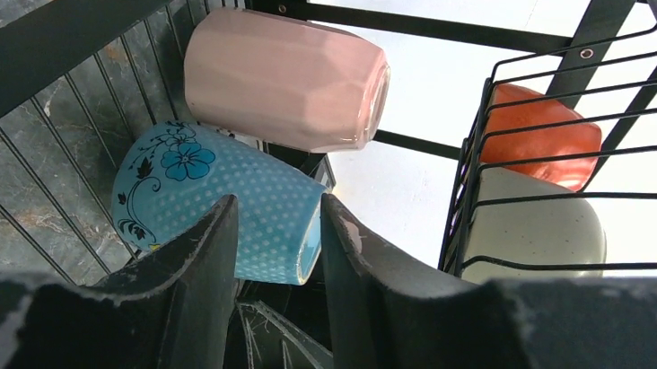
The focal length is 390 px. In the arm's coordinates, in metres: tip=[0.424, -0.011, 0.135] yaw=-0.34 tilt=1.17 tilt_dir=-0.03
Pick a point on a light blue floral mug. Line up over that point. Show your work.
Light blue floral mug: at (188, 166)
Going straight down, the gripper lands at: (46, 135)
Error right in the picture ≈ 0.036 m
Error up in the picture ≈ -0.027 m
Picture right, in the arm's axes = (cos(yaw), sin(yaw)) = (cos(-0.34), sin(-0.34)) = (0.943, -0.333)
Picture up, in the arm's axes = (-sin(yaw), cos(yaw)) = (0.333, 0.943)
Move = error right · picture right + error up · picture up = 0.036 · (0.943, -0.333) + (-0.027) · (0.333, 0.943) = (0.025, -0.037) m
New position = tip + move = (0.424, -0.011) + (0.025, -0.037) = (0.449, -0.048) m
Distance to move = √(0.025² + (-0.037)²) = 0.045 m
Lined up before the move (within 0.02 m)? 0.045 ≥ 0.02, so no
